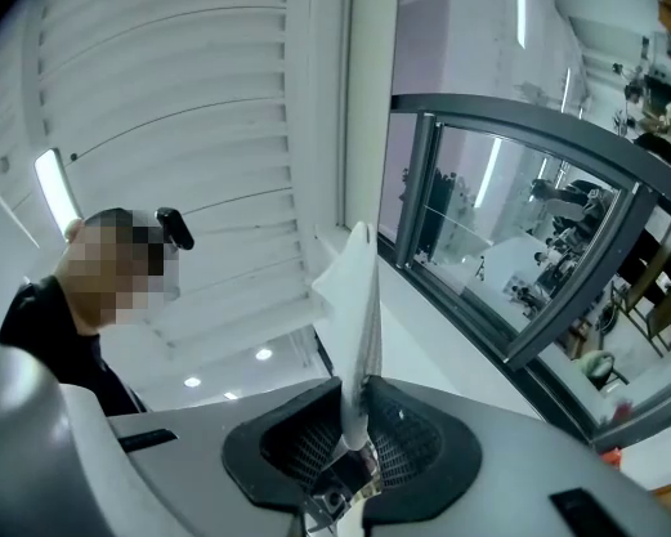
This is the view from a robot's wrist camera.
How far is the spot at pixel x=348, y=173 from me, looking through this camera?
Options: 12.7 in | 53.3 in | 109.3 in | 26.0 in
53.3 in
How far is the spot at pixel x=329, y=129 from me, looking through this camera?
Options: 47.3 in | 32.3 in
47.3 in
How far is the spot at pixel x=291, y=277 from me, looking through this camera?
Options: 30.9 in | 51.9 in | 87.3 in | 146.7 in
87.3 in
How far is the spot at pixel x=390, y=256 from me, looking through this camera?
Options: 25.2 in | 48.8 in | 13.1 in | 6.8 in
48.8 in
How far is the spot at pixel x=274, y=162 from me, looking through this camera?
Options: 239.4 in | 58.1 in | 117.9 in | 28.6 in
58.1 in
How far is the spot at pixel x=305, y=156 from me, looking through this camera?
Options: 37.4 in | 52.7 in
52.7 in
